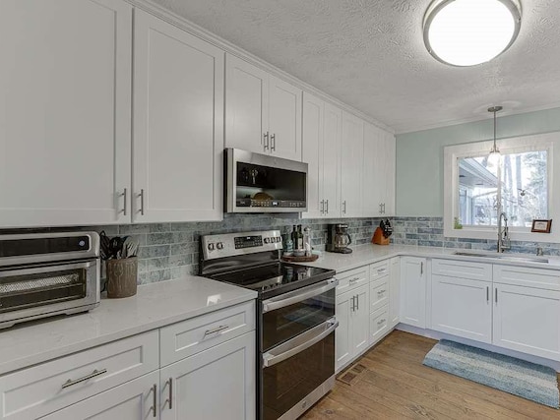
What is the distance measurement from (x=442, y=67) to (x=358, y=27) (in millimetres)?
830

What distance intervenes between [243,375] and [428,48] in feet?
6.71

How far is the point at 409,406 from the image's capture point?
2.10 m

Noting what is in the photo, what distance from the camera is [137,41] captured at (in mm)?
1497

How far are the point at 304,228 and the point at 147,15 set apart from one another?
78.2 inches

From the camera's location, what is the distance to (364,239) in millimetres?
3758

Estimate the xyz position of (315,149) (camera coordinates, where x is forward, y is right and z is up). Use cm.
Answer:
(258, 30, 52)

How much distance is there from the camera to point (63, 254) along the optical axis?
127 centimetres

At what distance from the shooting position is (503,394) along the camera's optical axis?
2.21 m

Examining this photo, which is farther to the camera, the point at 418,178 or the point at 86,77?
the point at 418,178

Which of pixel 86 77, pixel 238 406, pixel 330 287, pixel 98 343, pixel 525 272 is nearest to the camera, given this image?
pixel 98 343

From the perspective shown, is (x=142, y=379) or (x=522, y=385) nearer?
(x=142, y=379)

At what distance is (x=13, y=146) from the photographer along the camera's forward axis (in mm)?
1161

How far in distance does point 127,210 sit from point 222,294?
630mm

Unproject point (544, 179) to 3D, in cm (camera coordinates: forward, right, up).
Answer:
(293, 263, 30)

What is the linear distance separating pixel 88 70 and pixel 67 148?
35 cm

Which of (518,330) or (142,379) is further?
(518,330)

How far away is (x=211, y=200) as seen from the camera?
5.98ft

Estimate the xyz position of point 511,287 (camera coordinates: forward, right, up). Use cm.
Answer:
(263, 205, -69)

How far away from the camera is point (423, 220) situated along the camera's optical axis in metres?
3.70

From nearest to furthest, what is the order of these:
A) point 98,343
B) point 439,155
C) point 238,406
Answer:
point 98,343 → point 238,406 → point 439,155

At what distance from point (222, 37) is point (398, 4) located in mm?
990

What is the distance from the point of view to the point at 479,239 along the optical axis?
3.26 m
